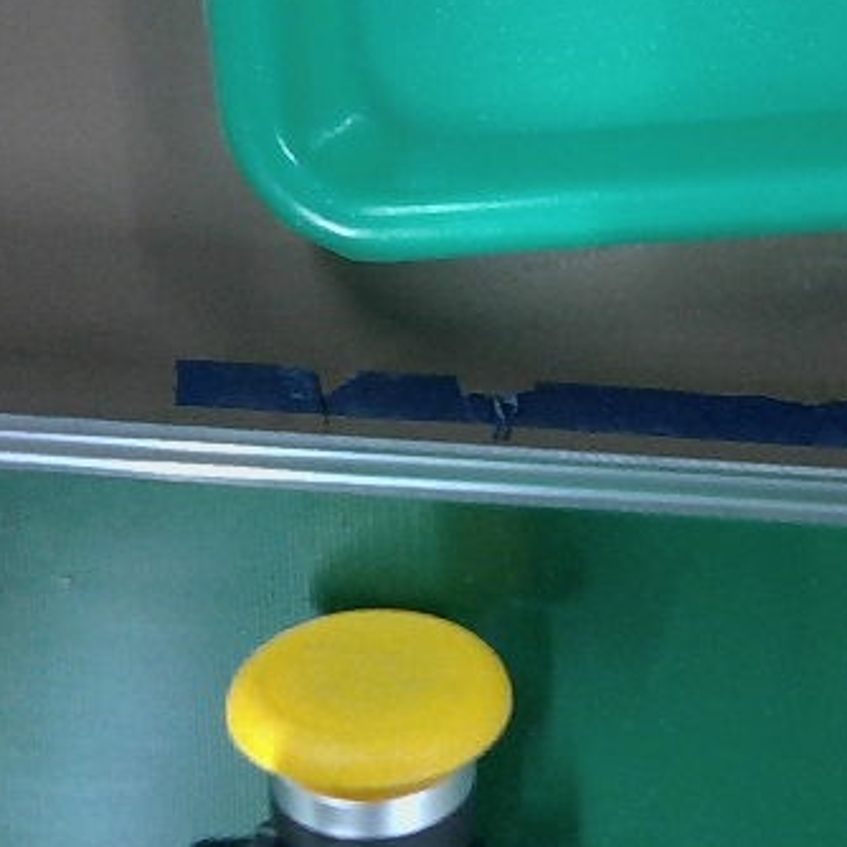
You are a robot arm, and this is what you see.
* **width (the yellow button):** 1.6 inches
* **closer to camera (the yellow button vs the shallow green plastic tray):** the yellow button
